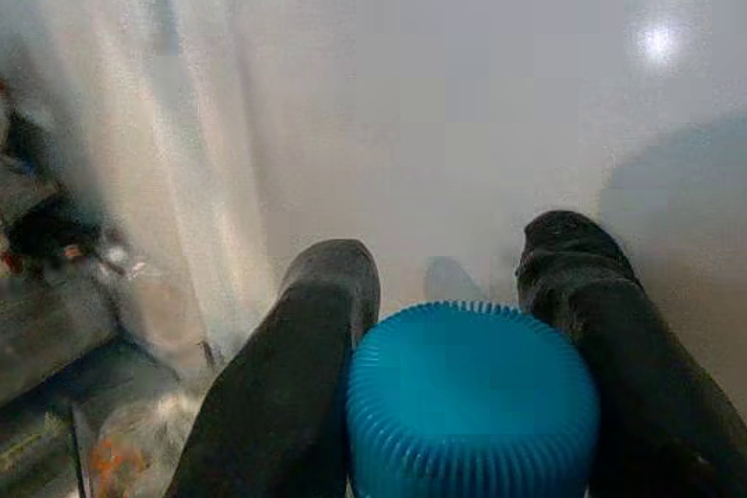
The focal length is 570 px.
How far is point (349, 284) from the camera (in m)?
0.08
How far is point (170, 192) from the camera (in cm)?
39.7
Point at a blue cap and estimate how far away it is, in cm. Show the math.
Pixel: (472, 426)
Edges: (348, 434), (597, 434)
Span in the image = 597 − 348 = 249 px
True span ≈ 2.7 cm
Depth = focal length × true span ÷ span in the image = 570 × 2.7 ÷ 249 = 6.2 cm
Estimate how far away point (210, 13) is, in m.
0.27
